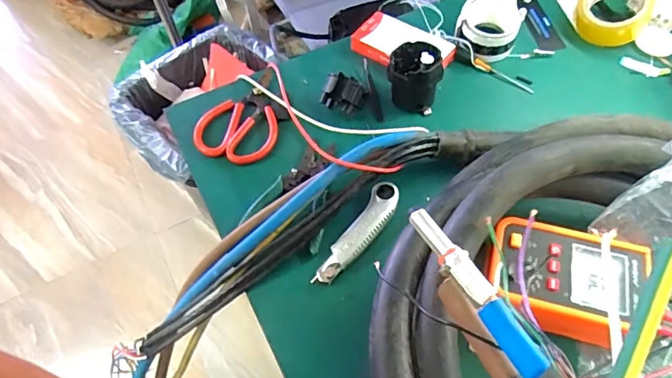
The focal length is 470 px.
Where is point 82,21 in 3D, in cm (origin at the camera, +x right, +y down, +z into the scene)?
(-125.5, -83.1, 233.1)

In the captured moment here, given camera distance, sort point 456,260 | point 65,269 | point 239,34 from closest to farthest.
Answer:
point 456,260
point 239,34
point 65,269

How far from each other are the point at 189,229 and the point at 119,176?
365 mm

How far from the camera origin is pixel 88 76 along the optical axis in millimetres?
2197

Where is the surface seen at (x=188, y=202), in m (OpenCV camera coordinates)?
(-0.514, 0.048, 1.640)

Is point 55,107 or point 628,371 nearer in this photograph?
point 628,371

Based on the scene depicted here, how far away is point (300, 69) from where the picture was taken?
0.755 m

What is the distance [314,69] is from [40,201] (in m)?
1.520

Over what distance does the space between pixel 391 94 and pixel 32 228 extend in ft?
5.184

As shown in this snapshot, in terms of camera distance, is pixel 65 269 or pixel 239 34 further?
pixel 65 269

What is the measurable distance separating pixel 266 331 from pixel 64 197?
5.121 ft

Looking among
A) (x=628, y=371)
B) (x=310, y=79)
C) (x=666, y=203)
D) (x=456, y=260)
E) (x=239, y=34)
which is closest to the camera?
(x=628, y=371)

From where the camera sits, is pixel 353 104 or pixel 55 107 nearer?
pixel 353 104

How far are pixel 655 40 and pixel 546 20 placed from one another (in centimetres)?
16.7

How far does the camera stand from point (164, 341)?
56.0 centimetres

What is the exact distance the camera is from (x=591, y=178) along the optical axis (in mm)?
531

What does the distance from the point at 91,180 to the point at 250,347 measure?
0.961 m

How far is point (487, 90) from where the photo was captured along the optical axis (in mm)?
726

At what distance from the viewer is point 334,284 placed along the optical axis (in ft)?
1.805

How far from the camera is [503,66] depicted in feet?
2.439

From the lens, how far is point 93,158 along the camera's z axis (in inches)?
72.96

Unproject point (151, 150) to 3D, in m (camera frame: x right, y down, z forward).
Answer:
(-0.435, -0.091, 1.107)

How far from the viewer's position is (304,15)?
2.247m
